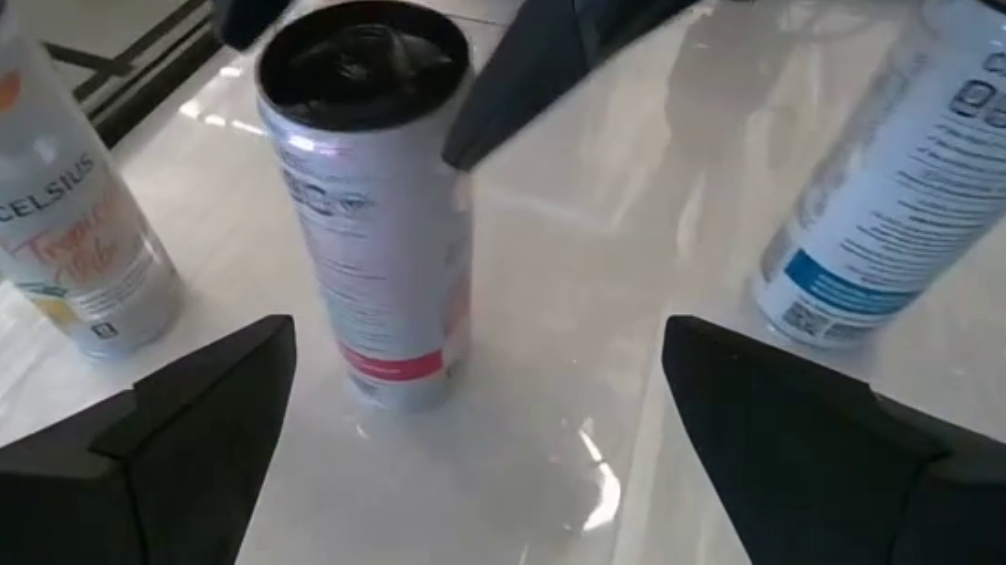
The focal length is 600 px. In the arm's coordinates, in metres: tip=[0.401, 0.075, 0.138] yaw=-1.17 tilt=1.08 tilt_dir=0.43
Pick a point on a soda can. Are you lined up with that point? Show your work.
Soda can: pixel (908, 192)
Going straight down, the gripper lands at: (483, 558)
Offset right in the picture ≈ 0.145 m
Offset up in the picture ≈ 0.084 m
Picture right, in the arm's axes = (cos(yaw), sin(yaw)) = (cos(-1.17), sin(-1.17)) = (0.390, -0.921)
Picture up, in the arm's axes = (-sin(yaw), cos(yaw)) = (0.921, 0.390)
Move = offset right · picture right + offset up · picture up = 0.145 · (0.390, -0.921) + 0.084 · (0.921, 0.390) = (0.134, -0.101) m
Target = tip + move = (0.401, 0.075) + (0.134, -0.101) = (0.535, -0.026) m
Distance to move = √(0.134² + (-0.101)²) = 0.168 m
Lined up (within 0.02 m)? 0.168 ≥ 0.02, so no
